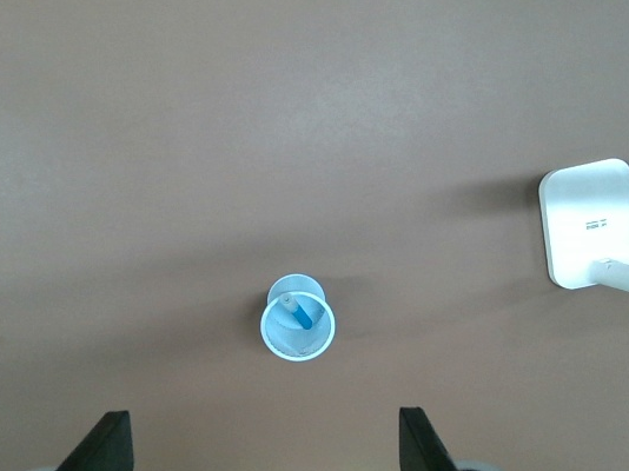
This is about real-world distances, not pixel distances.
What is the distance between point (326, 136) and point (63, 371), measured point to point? 510 mm
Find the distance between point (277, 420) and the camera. 669 mm
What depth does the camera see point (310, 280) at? 629 mm
